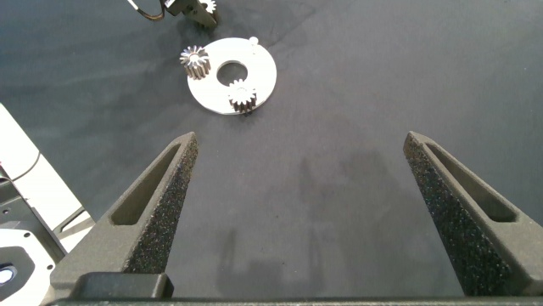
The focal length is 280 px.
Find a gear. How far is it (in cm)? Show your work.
Location: (195, 58)
Edge pixels: (187, 47), (204, 76)
Apparent size = √((204 − 187)² + (76 − 47)²) = 34 px
Physical size ≈ 4.9 cm
Distance from the camera = focal length × physical size ÷ apparent size = 280 × 4.9 ÷ 34 = 40.4 cm
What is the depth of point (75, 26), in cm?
47.1
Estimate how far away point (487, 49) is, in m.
0.46
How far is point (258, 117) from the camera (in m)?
0.41
